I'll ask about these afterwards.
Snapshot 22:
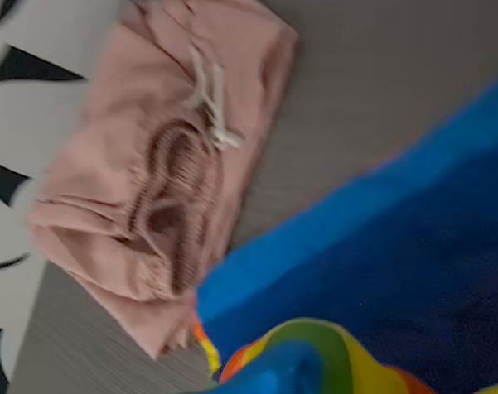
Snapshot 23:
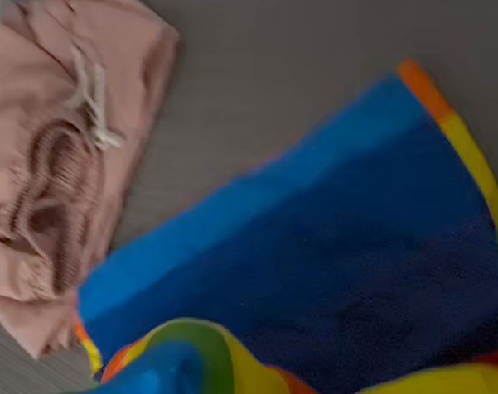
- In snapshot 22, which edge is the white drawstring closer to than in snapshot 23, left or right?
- right
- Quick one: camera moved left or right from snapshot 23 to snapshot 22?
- left
